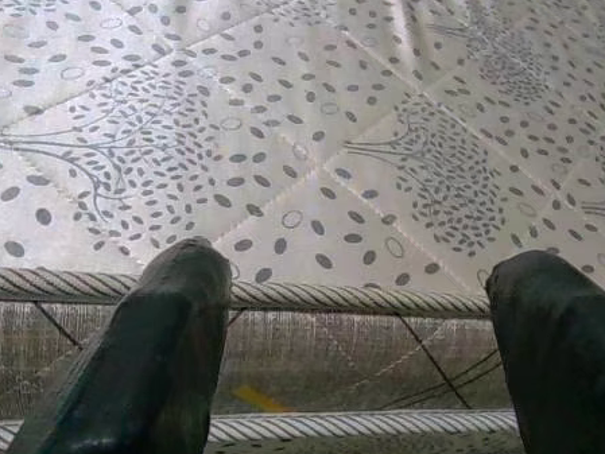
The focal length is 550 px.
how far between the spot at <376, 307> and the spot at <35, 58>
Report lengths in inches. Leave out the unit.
8.1
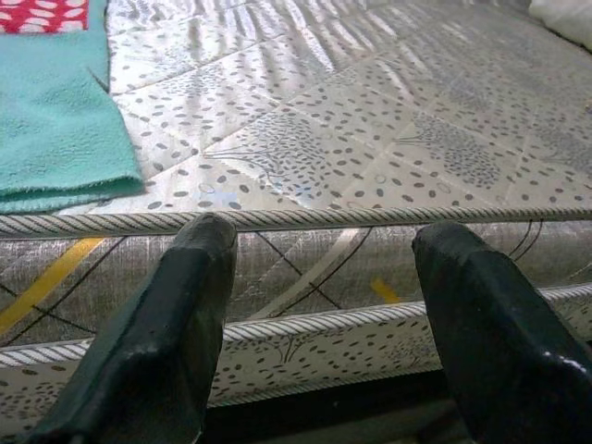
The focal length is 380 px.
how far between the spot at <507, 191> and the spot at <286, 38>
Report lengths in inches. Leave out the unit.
12.6
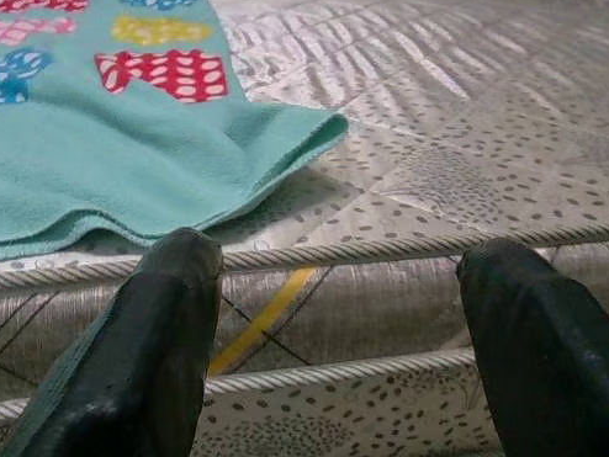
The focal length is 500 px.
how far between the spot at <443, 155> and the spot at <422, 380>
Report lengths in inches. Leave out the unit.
7.3
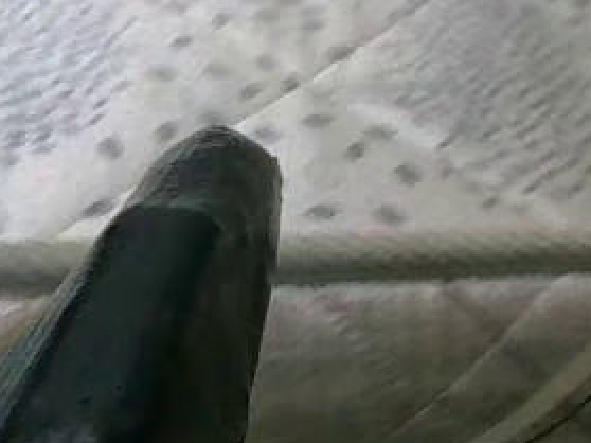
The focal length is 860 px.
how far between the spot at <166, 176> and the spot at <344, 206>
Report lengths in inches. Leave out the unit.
6.0
